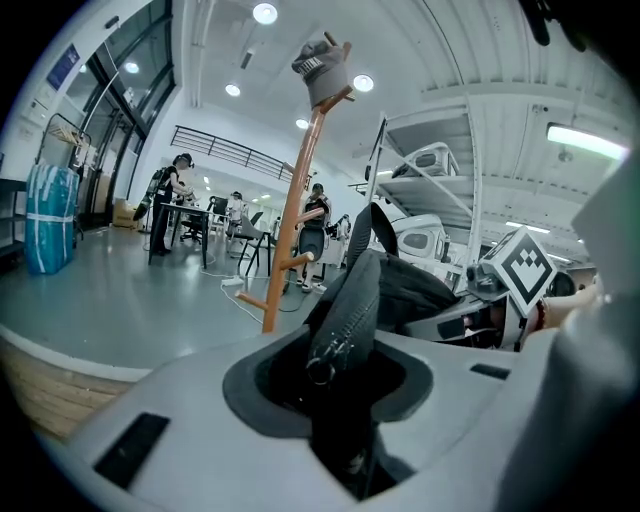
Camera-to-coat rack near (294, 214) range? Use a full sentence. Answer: The camera is separated from the coat rack near (294, 214) by 1.0 ft.
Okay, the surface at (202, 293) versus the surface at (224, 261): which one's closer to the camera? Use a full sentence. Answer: From the camera's viewpoint, the closer of the surface at (202, 293) and the surface at (224, 261) is the surface at (202, 293).
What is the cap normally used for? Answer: Wearing on the head
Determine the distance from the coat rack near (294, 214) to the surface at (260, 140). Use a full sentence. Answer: The real-world distance between the coat rack near (294, 214) and the surface at (260, 140) is approximately 21.5 ft.
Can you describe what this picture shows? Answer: A fisheye view past a gripper shows a bright indoor workspace with a cap hanging on a pegged stand, metal shelving, and several people around tables in the background.
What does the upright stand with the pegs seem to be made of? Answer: It seems to be made of wood.
